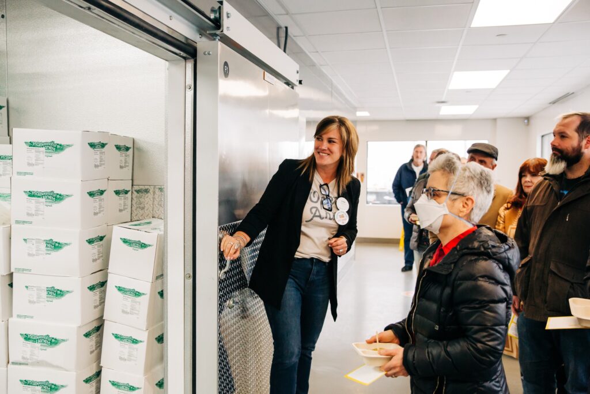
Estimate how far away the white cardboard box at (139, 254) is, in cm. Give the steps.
Edges: (148, 218), (148, 281)
Actual size: about 31.6 cm
Apparent size = 281 - 218 = 63 px
Focal length: about 450 px
Distance from the camera = focal length * actual size / apparent size = 450 * 31.6 / 63 = 225.7 cm
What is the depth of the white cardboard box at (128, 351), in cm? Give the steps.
Edges: (101, 347), (163, 347)
Actual size: about 31.4 cm
Apparent size = 163 - 101 = 62 px
Distance from the camera = focal length * actual size / apparent size = 450 * 31.4 / 62 = 227.9 cm
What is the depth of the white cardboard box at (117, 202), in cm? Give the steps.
Edges: (119, 180), (118, 224)
Actual size: about 24.7 cm
Apparent size = sqrt((119 - 118)^2 + (224 - 180)^2) = 44 px
Distance from the camera = focal length * actual size / apparent size = 450 * 24.7 / 44 = 252.6 cm
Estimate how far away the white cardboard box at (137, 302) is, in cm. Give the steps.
Edges: (104, 302), (163, 302)
Actual size: about 29.9 cm
Apparent size = 163 - 104 = 59 px
Distance from the camera = focal length * actual size / apparent size = 450 * 29.9 / 59 = 228.1 cm
